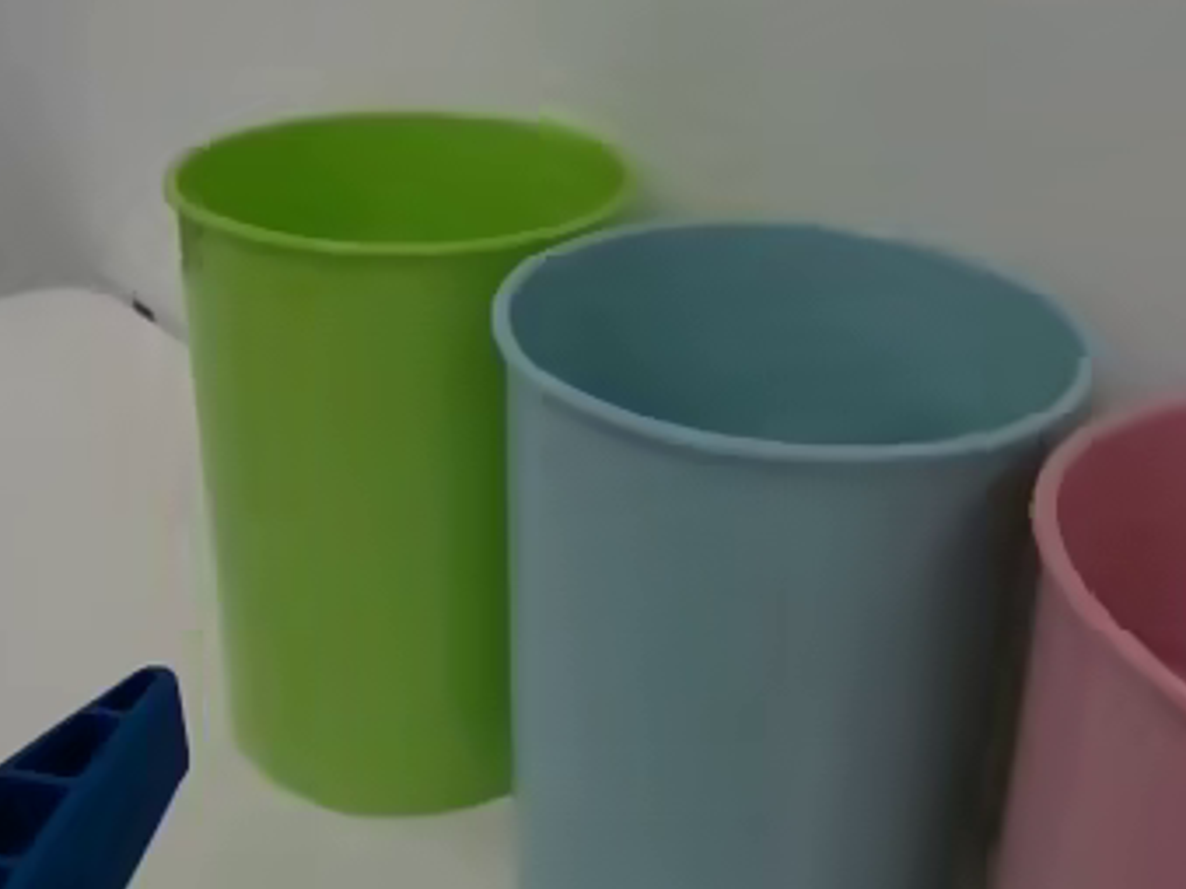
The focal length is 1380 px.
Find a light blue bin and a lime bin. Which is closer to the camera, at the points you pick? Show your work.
Light blue bin: at (785, 645), depth: about 32.4 cm
Lime bin: at (390, 435), depth: about 43.4 cm
Comparison: 32.4 < 43.4
Answer: light blue bin
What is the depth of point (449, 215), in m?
0.561
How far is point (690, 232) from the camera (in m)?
0.441
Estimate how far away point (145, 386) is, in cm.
80.2
